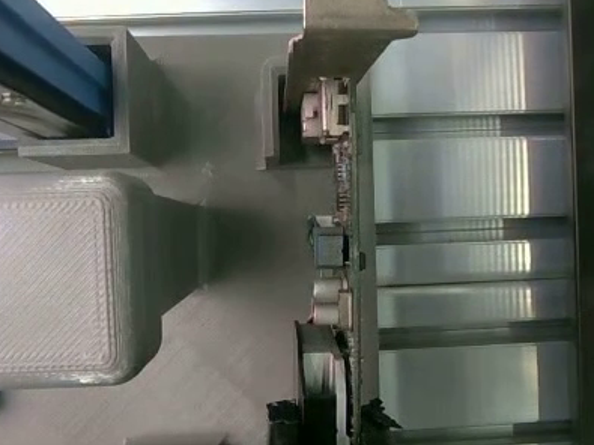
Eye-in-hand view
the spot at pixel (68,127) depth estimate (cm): 16.3
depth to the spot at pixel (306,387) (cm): 13.9
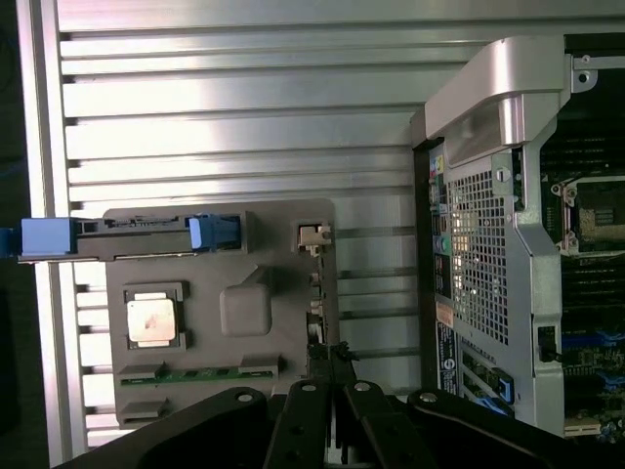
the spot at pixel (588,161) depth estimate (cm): 35.6
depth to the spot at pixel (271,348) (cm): 37.0
